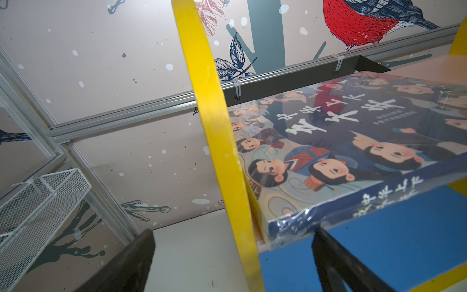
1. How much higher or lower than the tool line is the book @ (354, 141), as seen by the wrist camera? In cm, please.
up 3.4
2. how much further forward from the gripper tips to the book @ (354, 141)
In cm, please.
4.6
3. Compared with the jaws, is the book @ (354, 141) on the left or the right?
right
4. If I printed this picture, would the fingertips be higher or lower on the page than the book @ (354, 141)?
lower
